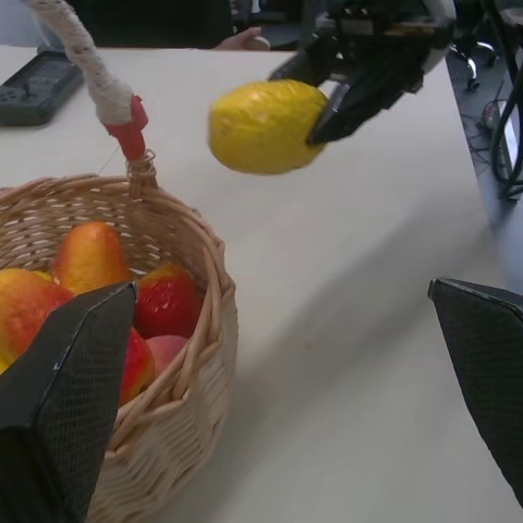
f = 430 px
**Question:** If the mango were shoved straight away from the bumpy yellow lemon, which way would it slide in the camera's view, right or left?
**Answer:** Left

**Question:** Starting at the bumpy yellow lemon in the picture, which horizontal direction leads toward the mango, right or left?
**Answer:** Left

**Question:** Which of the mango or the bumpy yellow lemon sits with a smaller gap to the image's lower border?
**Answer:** The mango

